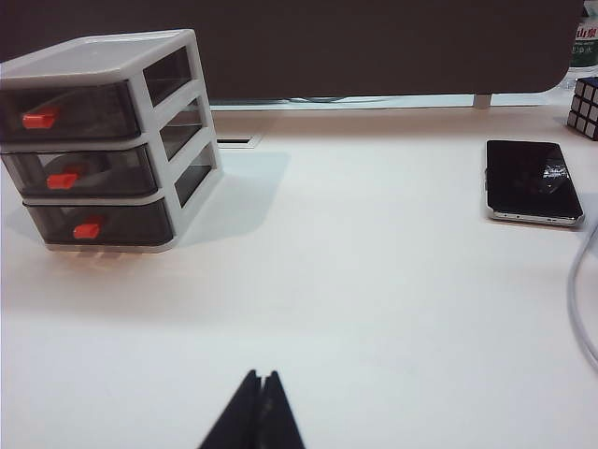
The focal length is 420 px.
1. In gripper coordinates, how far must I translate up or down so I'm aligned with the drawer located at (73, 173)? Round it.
down: 7 centimetres
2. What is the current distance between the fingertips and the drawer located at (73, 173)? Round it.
32 centimetres
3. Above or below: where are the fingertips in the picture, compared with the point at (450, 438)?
above
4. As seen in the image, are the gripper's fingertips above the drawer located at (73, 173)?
no
